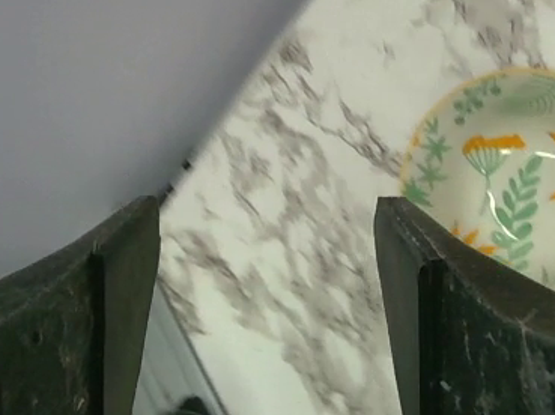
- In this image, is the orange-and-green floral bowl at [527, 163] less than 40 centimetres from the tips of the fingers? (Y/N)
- Y.
